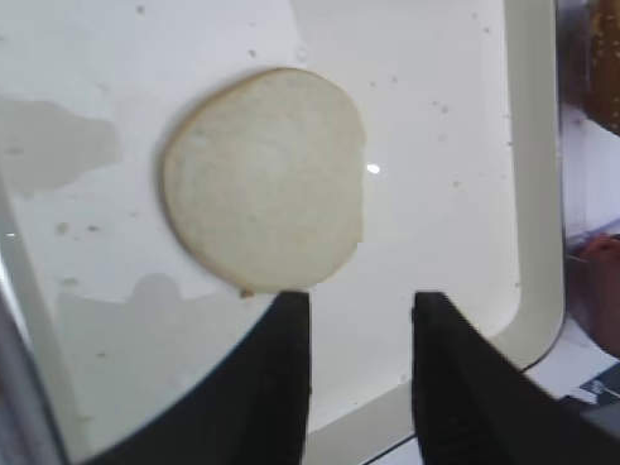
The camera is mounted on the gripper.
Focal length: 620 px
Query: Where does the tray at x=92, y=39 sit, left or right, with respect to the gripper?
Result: left
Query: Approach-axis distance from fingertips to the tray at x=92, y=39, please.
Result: around 11.0cm
